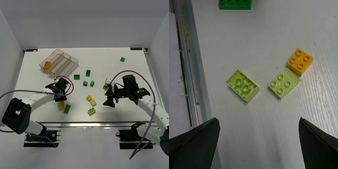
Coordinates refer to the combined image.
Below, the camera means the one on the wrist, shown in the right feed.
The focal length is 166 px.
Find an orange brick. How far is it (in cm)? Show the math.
Pixel: (299, 60)
Opposite edges: (292, 70), (305, 52)
Apparent size = √((305 − 292)² + (70 − 52)²) = 22 px
Physical size ≈ 3.5 cm
Depth = focal length × physical size / apparent size = 166 × 3.5 / 22 = 26.4 cm
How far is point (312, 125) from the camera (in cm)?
12.5
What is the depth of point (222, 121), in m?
0.29
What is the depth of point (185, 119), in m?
0.30
